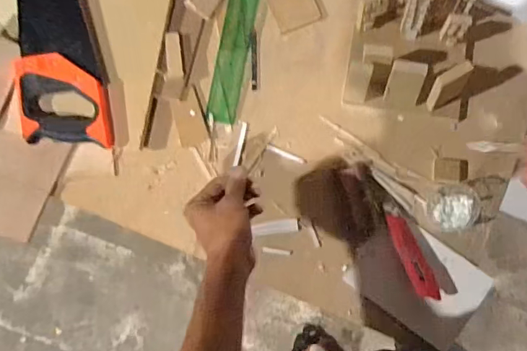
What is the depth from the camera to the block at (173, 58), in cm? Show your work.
Edge pixels: (171, 32), (176, 79)
True span parallel to the image plane ≈ 7.1 cm
Span in the image = √((176 - 171)² + (79 - 32)²) = 47 px
Focal length ≈ 440 px
Depth = focal length · true span / span in the image = 440 · 7.1 / 47 = 66.5 cm
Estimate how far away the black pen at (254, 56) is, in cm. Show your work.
Edge pixels: (253, 29), (255, 90)
True span parallel to the image plane ≈ 9.5 cm
Span in the image = √((255 - 253)² + (90 - 29)²) = 61 px
Depth = focal length · true span / span in the image = 440 · 9.5 / 61 = 68.5 cm
